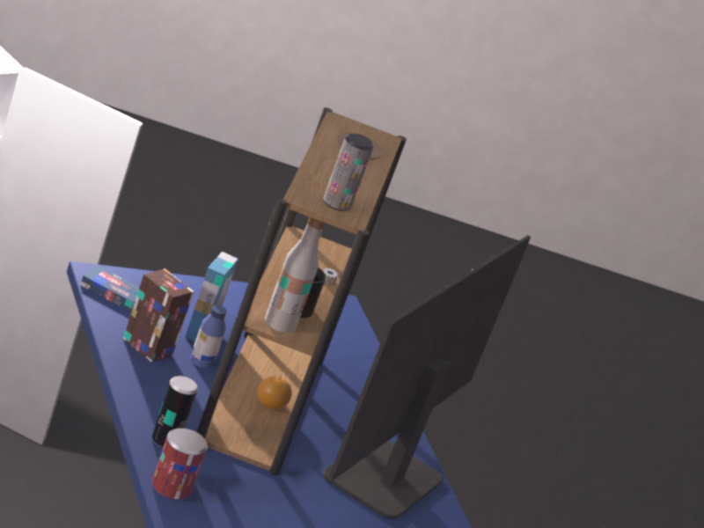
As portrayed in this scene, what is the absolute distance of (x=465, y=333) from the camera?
13.467 feet

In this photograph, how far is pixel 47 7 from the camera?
6.930m

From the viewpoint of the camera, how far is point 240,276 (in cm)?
639.0

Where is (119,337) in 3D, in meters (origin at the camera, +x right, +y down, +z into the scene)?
(-0.459, 0.145, 4.266)

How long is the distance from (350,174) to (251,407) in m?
0.618

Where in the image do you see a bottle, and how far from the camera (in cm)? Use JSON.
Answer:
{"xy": [296, 280], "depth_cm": 388.2}

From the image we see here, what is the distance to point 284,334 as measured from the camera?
393.0 cm

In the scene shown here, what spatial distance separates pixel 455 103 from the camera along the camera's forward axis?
6.974m

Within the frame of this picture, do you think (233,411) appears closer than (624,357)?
Yes

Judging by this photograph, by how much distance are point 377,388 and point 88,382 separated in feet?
6.569

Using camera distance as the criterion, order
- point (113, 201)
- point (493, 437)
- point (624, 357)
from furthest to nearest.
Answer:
point (624, 357) > point (493, 437) > point (113, 201)

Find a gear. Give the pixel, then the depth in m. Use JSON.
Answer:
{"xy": [330, 276], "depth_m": 4.127}

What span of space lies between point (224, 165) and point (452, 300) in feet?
10.280

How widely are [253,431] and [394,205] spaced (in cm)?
306.0

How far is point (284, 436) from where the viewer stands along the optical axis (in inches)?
157.11

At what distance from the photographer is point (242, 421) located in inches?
162.61

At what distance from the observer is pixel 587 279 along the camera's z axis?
7101 mm

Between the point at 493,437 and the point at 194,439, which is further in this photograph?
the point at 493,437

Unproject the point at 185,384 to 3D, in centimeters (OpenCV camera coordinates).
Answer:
(-30.4, 21.9, 394.8)
